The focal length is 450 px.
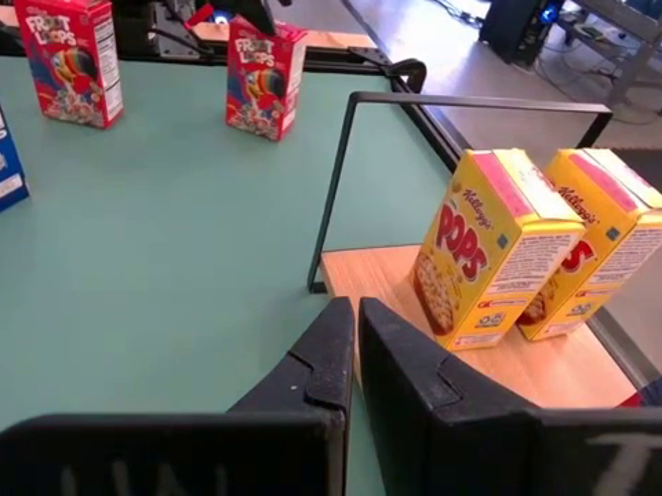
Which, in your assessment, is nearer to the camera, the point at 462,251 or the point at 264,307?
the point at 462,251

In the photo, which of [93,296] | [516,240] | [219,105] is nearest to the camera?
[516,240]

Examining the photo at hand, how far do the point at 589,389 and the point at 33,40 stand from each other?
22.20 inches

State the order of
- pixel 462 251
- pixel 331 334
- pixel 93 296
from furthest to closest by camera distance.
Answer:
1. pixel 93 296
2. pixel 462 251
3. pixel 331 334

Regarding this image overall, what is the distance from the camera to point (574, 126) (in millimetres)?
2652

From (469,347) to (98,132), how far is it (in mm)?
427

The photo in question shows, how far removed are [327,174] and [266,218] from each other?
0.104m

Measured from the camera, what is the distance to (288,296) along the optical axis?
1.240 ft

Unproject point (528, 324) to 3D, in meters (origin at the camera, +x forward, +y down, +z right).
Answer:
(0.331, 0.056, 0.144)

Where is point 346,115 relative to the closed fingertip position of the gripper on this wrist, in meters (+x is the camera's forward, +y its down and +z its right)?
(0.163, -0.098, 0.001)

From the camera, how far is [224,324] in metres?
0.347

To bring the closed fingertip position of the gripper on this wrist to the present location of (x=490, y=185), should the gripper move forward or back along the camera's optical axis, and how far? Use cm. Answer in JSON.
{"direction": "forward", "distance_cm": 14.5}

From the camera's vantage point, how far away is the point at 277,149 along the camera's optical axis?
51.8 centimetres

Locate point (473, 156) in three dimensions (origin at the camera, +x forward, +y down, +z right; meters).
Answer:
(0.269, -0.054, 0.084)

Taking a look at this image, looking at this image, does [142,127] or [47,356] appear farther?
[142,127]

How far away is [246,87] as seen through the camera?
0.489 meters

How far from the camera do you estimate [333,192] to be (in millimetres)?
313

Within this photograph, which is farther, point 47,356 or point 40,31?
point 40,31

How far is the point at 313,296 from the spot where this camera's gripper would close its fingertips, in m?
0.276

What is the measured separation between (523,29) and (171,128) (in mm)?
3214

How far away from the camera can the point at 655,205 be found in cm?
25.7

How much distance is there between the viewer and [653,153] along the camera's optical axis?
102.53 inches

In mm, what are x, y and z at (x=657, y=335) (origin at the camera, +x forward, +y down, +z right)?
(1666, 321, 1195)

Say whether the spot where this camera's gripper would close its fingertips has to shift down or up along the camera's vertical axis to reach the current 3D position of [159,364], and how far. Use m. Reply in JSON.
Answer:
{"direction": "down", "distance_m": 0.064}

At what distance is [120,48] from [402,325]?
62.2cm

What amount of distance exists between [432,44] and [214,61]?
290.7 cm

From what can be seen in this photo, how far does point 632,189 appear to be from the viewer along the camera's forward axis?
0.268 metres
